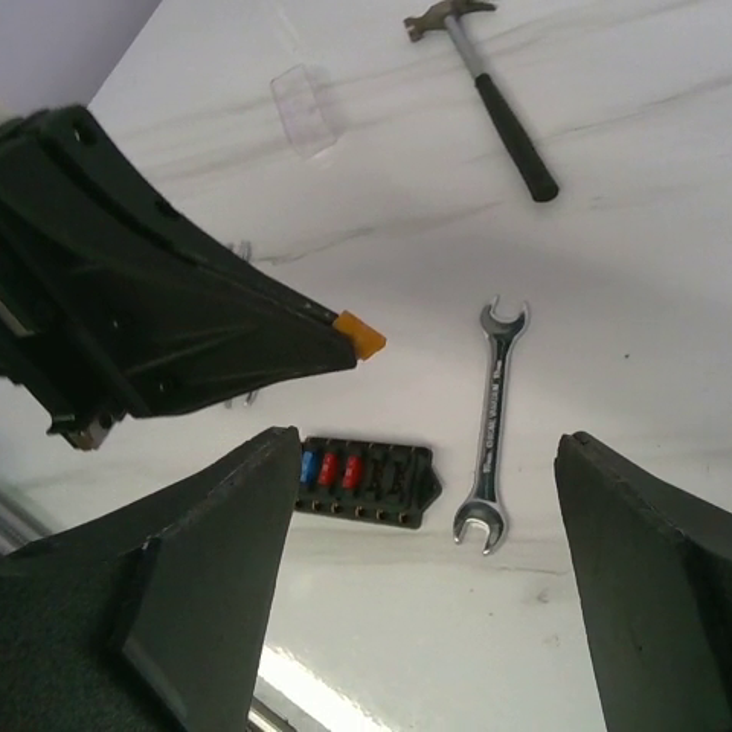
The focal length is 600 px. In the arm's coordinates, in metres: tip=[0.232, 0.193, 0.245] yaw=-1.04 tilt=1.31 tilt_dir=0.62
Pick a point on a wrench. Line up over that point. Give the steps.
Wrench: at (481, 510)
Going straight down, the gripper lands at: (555, 555)
Gap right in the picture ≈ -0.042 m
Gap up in the picture ≈ 0.028 m
Picture right, in the arm's axes = (cos(yaw), sin(yaw)) = (cos(-1.04), sin(-1.04)) = (0.506, -0.862)
Picture up, in the arm's axes = (-sin(yaw), cos(yaw)) = (0.862, 0.506)
Move = gap right × picture right + gap up × picture up = -0.042 × (0.506, -0.862) + 0.028 × (0.862, 0.506) = (0.003, 0.050) m
Goal = tip + move = (0.232, 0.193) + (0.003, 0.050) = (0.235, 0.243) m
Distance to move = √(0.003² + 0.050²) = 0.050 m
Lined up already (within 0.02 m)? 0.050 ≥ 0.02, so no
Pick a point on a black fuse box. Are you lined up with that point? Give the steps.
Black fuse box: at (359, 481)
Going straight down, the gripper lands at: (555, 555)
Gap right in the picture ≈ -0.114 m
Gap up in the picture ≈ 0.046 m
Picture right, in the arm's axes = (cos(yaw), sin(yaw)) = (cos(-1.04), sin(-1.04)) = (0.506, -0.862)
Picture up, in the arm's axes = (-sin(yaw), cos(yaw)) = (0.862, 0.506)
Move = gap right × picture right + gap up × picture up = -0.114 × (0.506, -0.862) + 0.046 × (0.862, 0.506) = (-0.018, 0.122) m
Goal = tip + move = (0.232, 0.193) + (-0.018, 0.122) = (0.214, 0.315) m
Distance to move = √((-0.018)² + 0.122²) = 0.123 m
Lined up (within 0.02 m)? 0.123 ≥ 0.02, so no
